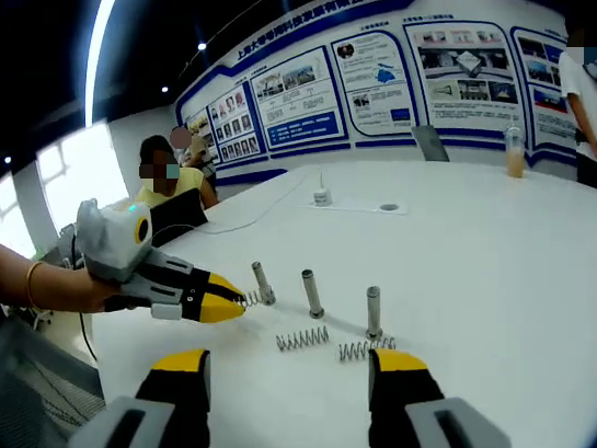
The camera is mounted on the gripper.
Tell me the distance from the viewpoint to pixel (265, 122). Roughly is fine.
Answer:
~9 ft
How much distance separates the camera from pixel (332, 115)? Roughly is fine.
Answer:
~7 ft
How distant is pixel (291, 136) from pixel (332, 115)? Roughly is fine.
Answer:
~2 ft
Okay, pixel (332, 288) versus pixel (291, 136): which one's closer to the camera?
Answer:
pixel (332, 288)
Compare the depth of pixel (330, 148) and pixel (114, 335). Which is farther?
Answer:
pixel (330, 148)
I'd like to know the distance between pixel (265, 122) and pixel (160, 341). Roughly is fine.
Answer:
~10 ft
